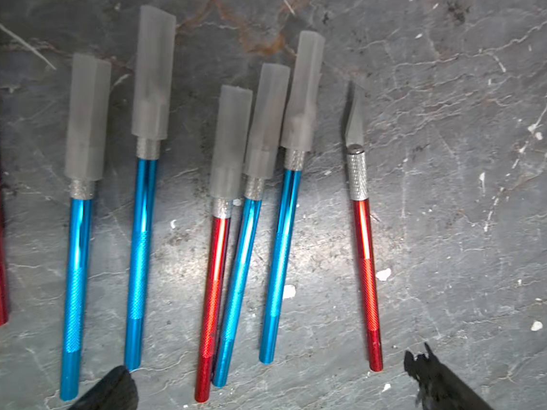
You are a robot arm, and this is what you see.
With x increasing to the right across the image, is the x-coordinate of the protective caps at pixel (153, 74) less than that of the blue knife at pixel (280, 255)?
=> yes
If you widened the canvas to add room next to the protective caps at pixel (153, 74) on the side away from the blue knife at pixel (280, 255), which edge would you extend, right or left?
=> left
